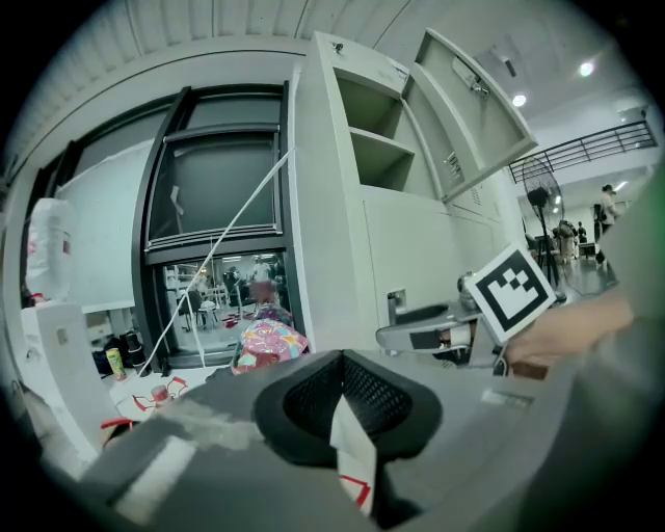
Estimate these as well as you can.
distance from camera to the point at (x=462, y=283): 159 mm
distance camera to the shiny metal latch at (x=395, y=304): 235 mm
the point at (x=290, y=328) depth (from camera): 665 mm
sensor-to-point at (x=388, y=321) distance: 230 mm
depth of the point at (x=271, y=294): 1035 mm
